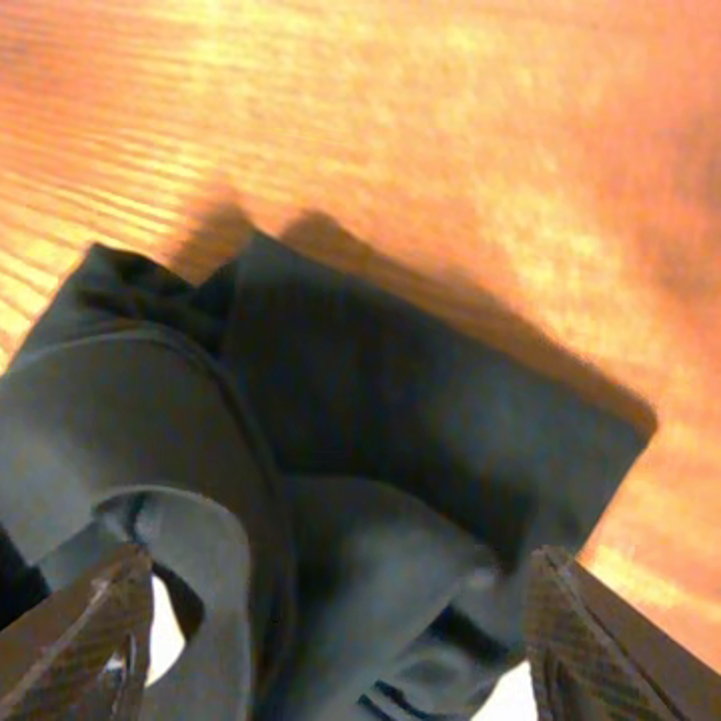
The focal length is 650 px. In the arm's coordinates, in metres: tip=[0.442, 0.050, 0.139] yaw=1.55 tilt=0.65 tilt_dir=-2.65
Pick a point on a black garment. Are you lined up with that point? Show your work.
Black garment: pixel (447, 463)
Going straight down, the gripper lands at: (478, 508)
Error right in the picture ≈ -0.010 m
Error up in the picture ≈ 0.015 m
Picture right, in the arm's axes = (cos(yaw), sin(yaw)) = (cos(1.55), sin(1.55)) = (0.021, 1.000)
Picture up, in the arm's axes = (-sin(yaw), cos(yaw)) = (-1.000, 0.021)
Move = error right · picture right + error up · picture up = -0.010 · (0.021, 1.000) + 0.015 · (-1.000, 0.021) = (-0.015, -0.010) m
Target = tip + move = (0.442, 0.050) + (-0.015, -0.010) = (0.427, 0.040) m
Distance to move = √((-0.015)² + (-0.010)²) = 0.018 m
Lined up (within 0.02 m)? 0.018 < 0.02, so yes
